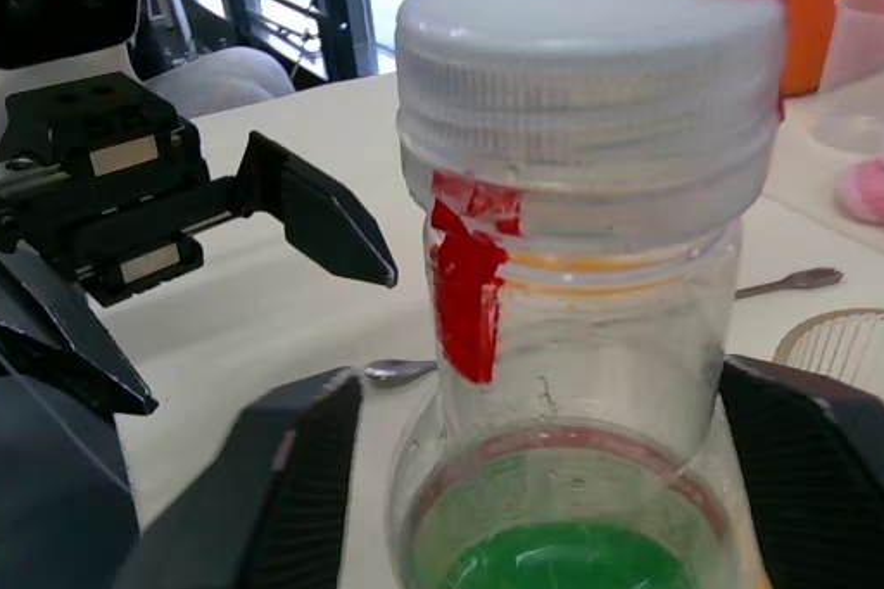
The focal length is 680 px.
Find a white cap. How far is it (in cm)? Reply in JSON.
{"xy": [606, 88], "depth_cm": 5.8}
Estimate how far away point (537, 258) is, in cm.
7.1
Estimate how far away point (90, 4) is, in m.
0.186
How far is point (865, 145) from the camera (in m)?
0.473
